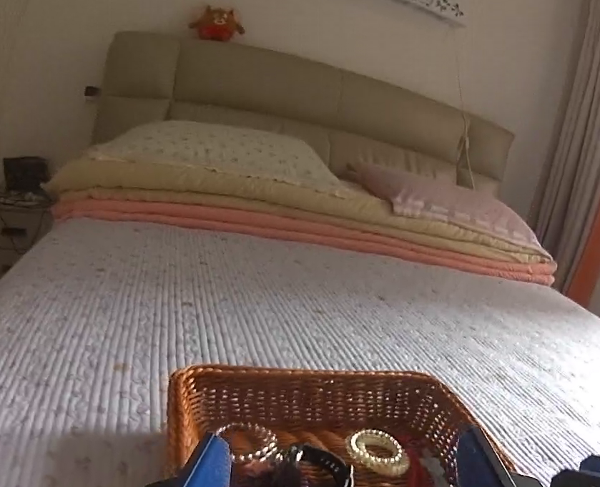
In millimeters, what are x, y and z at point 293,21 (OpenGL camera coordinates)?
(-50, 986, -1776)

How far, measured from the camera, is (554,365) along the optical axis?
0.751 m

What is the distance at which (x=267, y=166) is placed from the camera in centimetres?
124.0

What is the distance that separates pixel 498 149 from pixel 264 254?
1.529 m

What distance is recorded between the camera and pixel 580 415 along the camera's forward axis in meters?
0.559

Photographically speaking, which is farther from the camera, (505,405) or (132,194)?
(132,194)

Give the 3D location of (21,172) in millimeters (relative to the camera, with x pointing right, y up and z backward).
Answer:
(-1195, 361, -1618)

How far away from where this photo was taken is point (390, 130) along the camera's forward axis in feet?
6.084

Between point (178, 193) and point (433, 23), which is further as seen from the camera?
point (433, 23)

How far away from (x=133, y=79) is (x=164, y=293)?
121.4 cm

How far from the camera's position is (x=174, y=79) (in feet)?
5.231

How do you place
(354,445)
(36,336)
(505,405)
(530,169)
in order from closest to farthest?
(354,445) → (36,336) → (505,405) → (530,169)

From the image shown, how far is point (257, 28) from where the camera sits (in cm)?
175.3

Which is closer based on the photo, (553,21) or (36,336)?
(36,336)

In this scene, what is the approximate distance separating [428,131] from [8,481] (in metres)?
1.959

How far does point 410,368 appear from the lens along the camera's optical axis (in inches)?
24.02

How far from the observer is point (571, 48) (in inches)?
82.68

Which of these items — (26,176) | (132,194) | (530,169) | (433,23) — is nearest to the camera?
(132,194)

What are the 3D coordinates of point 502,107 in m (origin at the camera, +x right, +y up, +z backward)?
(1.037, 0.766, -2.099)

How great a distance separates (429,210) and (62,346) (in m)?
1.160

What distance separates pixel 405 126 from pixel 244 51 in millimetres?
756

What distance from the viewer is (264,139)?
1307 millimetres

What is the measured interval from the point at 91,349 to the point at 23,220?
1.228 metres
